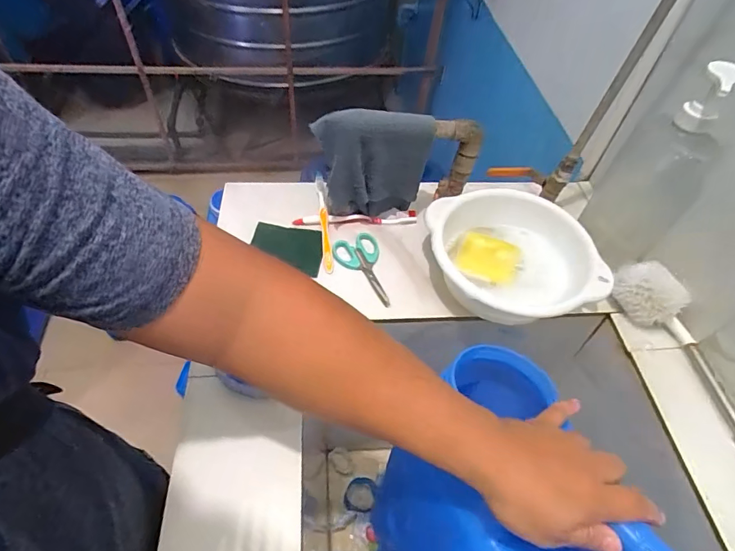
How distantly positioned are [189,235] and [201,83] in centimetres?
185.9

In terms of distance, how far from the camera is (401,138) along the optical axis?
0.540 m

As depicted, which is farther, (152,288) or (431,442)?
(431,442)

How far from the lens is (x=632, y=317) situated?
56.6 cm

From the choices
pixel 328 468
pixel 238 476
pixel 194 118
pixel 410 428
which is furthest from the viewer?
pixel 194 118

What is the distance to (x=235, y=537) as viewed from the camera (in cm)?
41.5

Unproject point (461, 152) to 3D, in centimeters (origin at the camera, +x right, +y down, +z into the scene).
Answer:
(12.7, -16.7, 58.0)

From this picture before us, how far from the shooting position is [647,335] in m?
0.570

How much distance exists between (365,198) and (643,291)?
1.244ft

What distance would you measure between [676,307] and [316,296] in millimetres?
473

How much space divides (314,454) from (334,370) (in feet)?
1.951

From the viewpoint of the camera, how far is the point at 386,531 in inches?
21.38

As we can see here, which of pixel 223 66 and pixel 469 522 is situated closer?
pixel 469 522

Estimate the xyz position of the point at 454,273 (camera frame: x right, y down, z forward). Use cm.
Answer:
(10.1, -0.3, 50.8)

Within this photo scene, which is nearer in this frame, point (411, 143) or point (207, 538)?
point (207, 538)

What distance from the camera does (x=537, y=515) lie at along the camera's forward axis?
0.320 m

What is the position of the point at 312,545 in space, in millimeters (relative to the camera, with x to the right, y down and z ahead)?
(-95, 465, 758)

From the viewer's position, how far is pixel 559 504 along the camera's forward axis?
323 millimetres

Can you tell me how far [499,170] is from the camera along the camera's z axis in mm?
662

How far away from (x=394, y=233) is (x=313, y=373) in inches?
14.72

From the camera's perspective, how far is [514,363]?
48.8 centimetres

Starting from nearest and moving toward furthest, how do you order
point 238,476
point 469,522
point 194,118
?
point 469,522 → point 238,476 → point 194,118

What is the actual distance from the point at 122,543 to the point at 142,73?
5.648 feet
